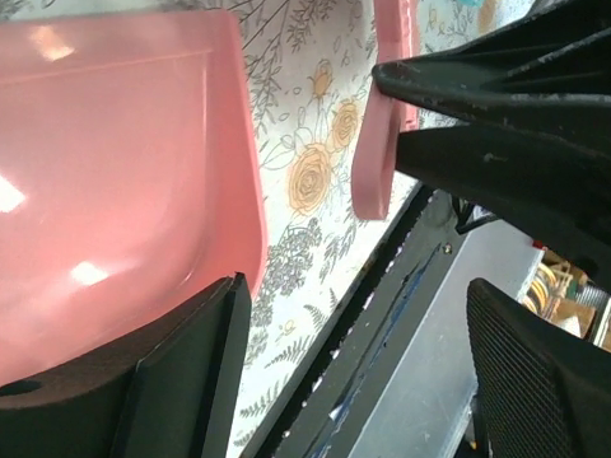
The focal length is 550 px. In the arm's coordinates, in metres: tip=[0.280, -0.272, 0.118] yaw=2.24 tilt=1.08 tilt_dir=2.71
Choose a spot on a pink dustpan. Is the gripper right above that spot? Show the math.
Pink dustpan: pixel (42, 190)
Where the gripper would land: (106, 198)
Error right in the picture ≈ -0.021 m
Error up in the picture ≈ 0.012 m
Picture right, in the arm's axes = (cos(yaw), sin(yaw)) = (cos(2.24), sin(2.24)) = (-0.620, 0.784)
Picture up, in the arm's axes = (-sin(yaw), cos(yaw)) = (-0.784, -0.620)
Move = error right · picture right + error up · picture up = -0.021 · (-0.620, 0.784) + 0.012 · (-0.784, -0.620) = (0.004, -0.024) m
Target = tip + move = (0.280, -0.272) + (0.004, -0.024) = (0.284, -0.296) m
Length of the move = √(0.004² + (-0.024)²) = 0.024 m
Lined up (within 0.02 m)? 0.024 ≥ 0.02, so no
